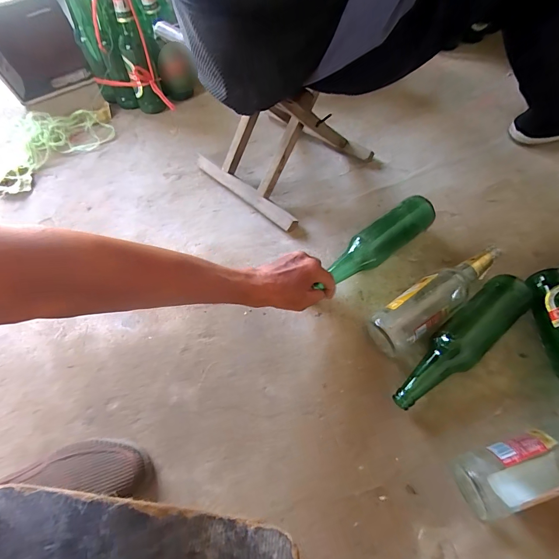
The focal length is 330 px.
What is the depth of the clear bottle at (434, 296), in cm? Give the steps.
Endpoints: (375, 344), (499, 250)
True size ≈ 25.1 cm
Apparent size = √((499 - 375)² + (344 - 250)²) = 156 px
Depth = focal length × true size / apparent size = 330 × 25.1 / 156 = 53.1 cm
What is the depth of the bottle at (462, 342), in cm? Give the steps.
Endpoints: (397, 405), (523, 280)
True size ≈ 26.5 cm
Apparent size = √((523 - 397)² + (405 - 280)²) = 177 px
Depth = focal length × true size / apparent size = 330 × 26.5 / 177 = 49.4 cm
